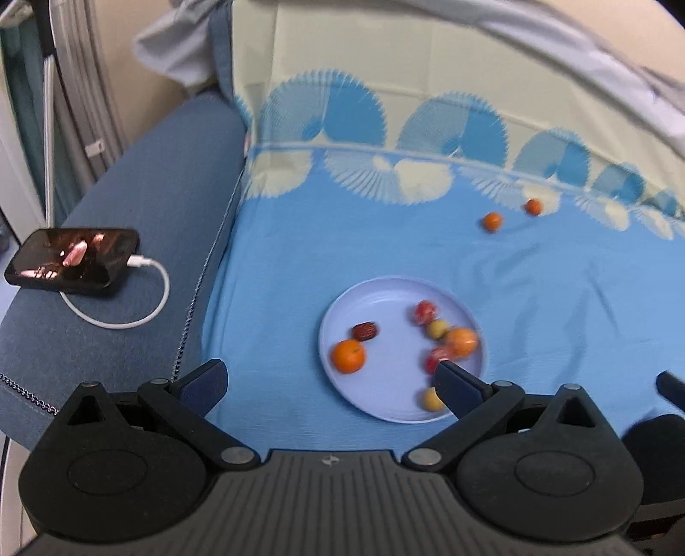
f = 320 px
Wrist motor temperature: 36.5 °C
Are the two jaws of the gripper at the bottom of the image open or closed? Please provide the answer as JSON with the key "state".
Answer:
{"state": "open"}
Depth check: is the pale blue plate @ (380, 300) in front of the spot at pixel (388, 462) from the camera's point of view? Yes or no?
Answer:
No
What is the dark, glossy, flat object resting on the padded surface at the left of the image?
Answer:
A mobile phone
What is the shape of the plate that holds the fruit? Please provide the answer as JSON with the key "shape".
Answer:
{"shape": "round"}
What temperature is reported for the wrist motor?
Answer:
The reported wrist motor temperature is 36.5 °C.
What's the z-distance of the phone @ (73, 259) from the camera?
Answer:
8.7 inches
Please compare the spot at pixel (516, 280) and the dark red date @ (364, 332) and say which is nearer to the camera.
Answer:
The dark red date @ (364, 332)
